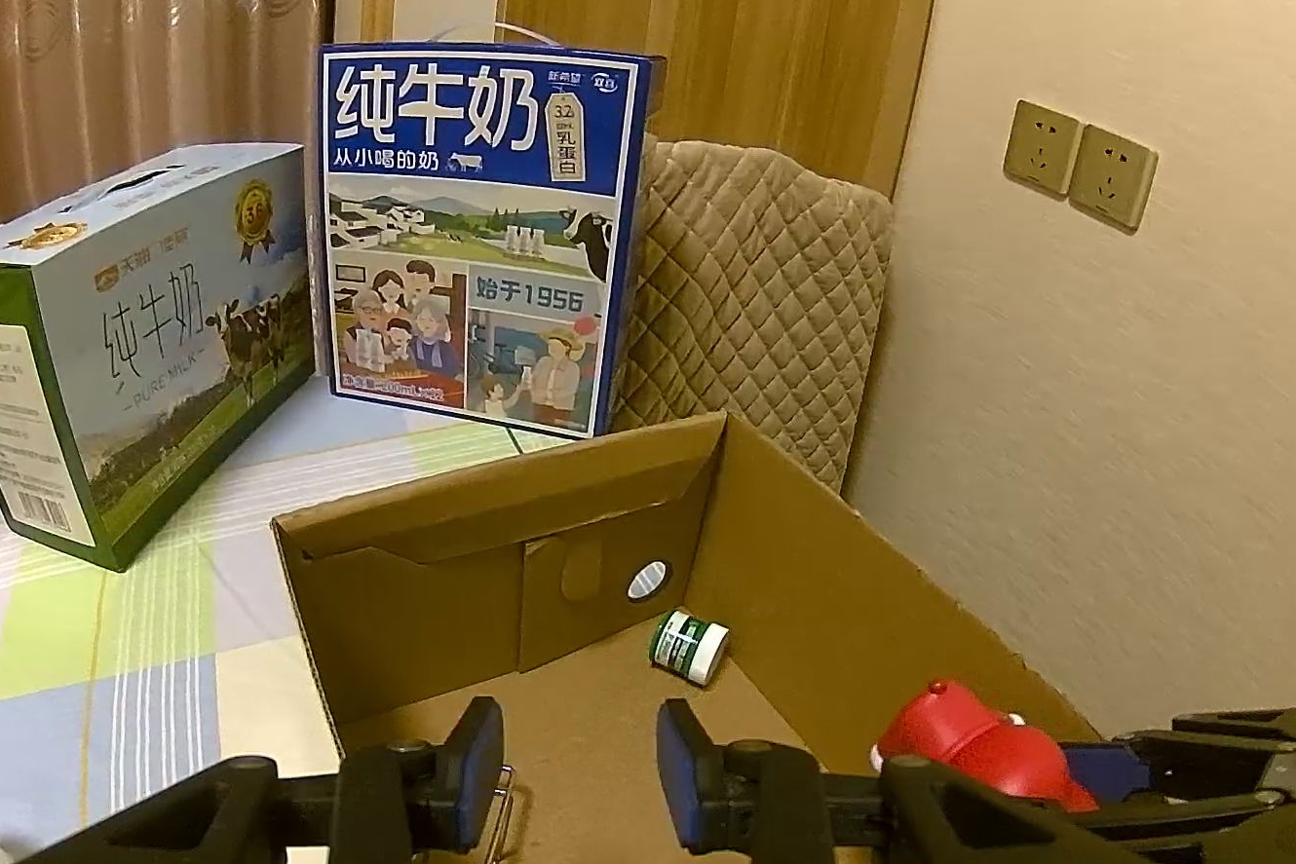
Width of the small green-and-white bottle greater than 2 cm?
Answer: yes
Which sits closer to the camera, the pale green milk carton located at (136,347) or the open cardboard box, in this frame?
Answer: the open cardboard box
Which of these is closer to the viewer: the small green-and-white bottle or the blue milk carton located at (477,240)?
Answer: the small green-and-white bottle
